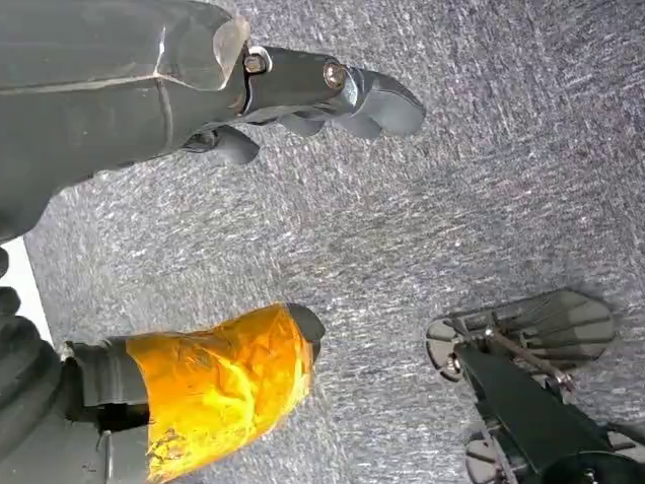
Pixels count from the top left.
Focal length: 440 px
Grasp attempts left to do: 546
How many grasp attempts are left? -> There are 546 grasp attempts left.
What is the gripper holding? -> The robotic hand doesn't appear to be holding anything.
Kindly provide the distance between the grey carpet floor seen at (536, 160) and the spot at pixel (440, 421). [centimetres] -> 37.6cm
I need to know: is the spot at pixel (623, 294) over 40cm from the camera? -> yes
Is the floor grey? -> Yes, it's grey.
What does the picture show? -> A dark robotic hand, with shiny orange wrapping on one digit, is seen above a grey carpet-like surface, with a dark mechanical foot-like part at the lower right.
